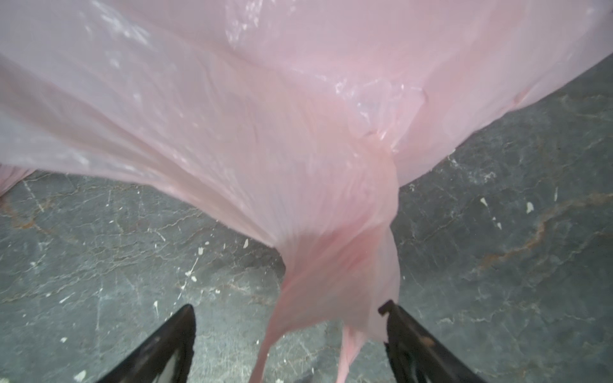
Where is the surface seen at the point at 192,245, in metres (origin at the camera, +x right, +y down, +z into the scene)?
(-0.083, 0.041, 0.174)

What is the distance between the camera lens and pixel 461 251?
19.2 centimetres

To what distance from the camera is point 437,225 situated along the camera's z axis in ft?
0.636

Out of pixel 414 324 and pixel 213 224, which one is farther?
pixel 213 224

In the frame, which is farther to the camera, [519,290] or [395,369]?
[519,290]

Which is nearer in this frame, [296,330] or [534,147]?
[296,330]

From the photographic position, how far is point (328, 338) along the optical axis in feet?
0.562

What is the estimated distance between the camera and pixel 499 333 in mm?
185

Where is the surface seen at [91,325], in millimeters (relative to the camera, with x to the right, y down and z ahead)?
(-152, 93, 160)

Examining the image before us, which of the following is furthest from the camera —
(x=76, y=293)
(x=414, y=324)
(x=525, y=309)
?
(x=525, y=309)

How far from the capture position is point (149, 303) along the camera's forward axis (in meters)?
0.165

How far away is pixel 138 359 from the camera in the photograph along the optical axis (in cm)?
6.1

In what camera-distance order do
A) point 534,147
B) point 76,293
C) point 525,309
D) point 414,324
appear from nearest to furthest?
point 414,324 → point 76,293 → point 525,309 → point 534,147

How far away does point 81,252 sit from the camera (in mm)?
167

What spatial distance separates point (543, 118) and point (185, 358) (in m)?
0.347

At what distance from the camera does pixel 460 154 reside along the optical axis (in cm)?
20.5

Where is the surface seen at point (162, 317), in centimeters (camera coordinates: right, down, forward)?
(-10.2, 9.0, 16.5)

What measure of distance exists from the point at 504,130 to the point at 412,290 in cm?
17.5

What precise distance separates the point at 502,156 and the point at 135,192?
33.6cm

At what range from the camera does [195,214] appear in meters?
0.178

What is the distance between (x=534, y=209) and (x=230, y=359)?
11.77 inches

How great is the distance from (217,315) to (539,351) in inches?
10.84

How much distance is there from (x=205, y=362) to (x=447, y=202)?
9.42 inches
